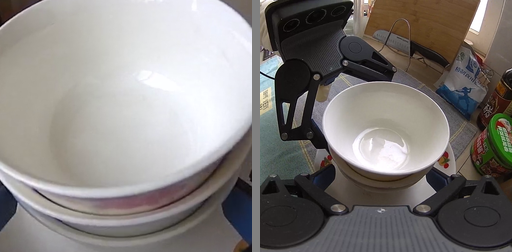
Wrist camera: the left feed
1. When you look at this photo, can you tell me which of the two, point (185, 18) or point (101, 230), is positioned farther away from the camera that took it?
[a] point (101, 230)
[b] point (185, 18)
[b]
2. For this image, determine the depth of point (69, 54).
[a] 30.5 cm
[b] 57.1 cm
[c] 16.3 cm
[d] 8.7 cm
[c]
3. What's the length of the vector from point (200, 93) to point (232, 23)?
[a] 7.2 cm
[b] 3.4 cm
[c] 15.5 cm
[b]
4. Is it point (232, 23) or point (200, 93) that's closer to the camera?
[a] point (232, 23)
[b] point (200, 93)
[a]
5. From where this photo was taken, how far away is point (27, 29)?
[a] 26.9 cm
[b] 15.1 cm
[b]
6. depth from camera for point (226, 91)
[a] 13.8 cm
[b] 27.8 cm
[a]
7. What's the length of the vector from point (101, 230) to point (185, 18)?
[a] 6.3 cm
[b] 9.5 cm
[b]
